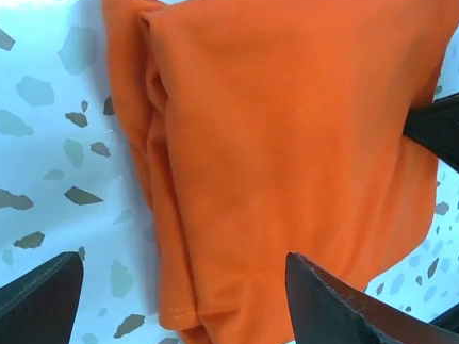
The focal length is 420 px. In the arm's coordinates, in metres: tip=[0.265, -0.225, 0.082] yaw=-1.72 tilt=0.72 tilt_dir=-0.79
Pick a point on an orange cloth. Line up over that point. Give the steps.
Orange cloth: at (263, 98)
Where the gripper would land: (119, 204)
Error right in the picture ≈ 0.062 m
Error up in the picture ≈ 0.052 m
Picture right, in the arm's axes = (cos(yaw), sin(yaw)) = (cos(-1.72), sin(-1.72)) = (-0.149, -0.989)
Picture up, in the arm's axes = (-sin(yaw), cos(yaw)) = (0.989, -0.149)
Move = error right * picture right + error up * picture up = 0.062 * (-0.149, -0.989) + 0.052 * (0.989, -0.149) = (0.042, -0.069) m
New position = tip + move = (0.265, -0.225) + (0.042, -0.069) = (0.307, -0.294) m
Length of the move = sqrt(0.042^2 + (-0.069)^2) = 0.081 m
Lined up already (within 0.02 m)? 0.081 >= 0.02, so no
